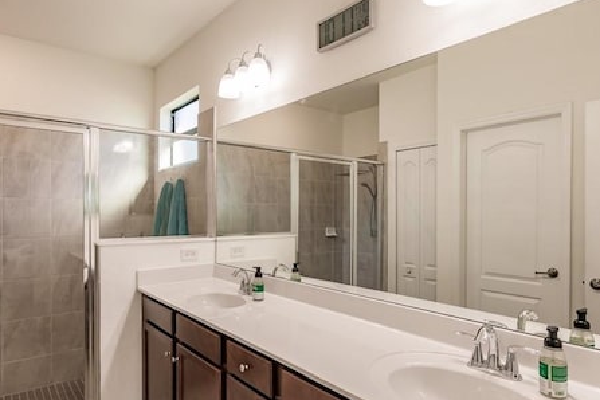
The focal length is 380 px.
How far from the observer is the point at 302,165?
209 cm

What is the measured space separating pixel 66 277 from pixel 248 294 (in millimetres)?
1218

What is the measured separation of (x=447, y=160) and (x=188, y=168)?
1912 millimetres

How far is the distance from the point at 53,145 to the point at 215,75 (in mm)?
1161

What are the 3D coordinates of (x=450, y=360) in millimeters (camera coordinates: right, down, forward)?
(453, 485, 1142)

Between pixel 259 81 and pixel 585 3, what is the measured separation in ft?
5.24

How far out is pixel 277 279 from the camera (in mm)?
2099

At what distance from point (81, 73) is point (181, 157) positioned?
55.4 inches

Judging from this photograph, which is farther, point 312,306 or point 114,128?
point 114,128

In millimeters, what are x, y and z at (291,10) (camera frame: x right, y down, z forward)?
(-46, -1062, 2210)

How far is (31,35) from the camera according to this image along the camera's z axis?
301 cm

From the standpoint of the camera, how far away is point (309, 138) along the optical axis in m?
2.04

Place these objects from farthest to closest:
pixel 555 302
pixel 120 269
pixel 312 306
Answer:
pixel 120 269 → pixel 312 306 → pixel 555 302

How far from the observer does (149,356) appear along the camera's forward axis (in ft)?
6.99

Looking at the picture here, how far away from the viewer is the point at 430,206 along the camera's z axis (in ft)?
4.77

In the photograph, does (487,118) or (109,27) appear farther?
(109,27)

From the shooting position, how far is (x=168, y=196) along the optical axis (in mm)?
2707

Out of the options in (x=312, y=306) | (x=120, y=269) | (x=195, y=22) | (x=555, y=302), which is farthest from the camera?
(x=195, y=22)

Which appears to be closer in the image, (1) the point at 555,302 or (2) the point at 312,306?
(1) the point at 555,302

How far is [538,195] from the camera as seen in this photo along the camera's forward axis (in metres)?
1.17

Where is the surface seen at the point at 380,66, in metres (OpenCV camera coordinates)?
(0.35, -0.58, 1.70)

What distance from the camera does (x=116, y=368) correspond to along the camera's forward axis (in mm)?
2196

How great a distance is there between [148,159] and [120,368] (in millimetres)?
1310
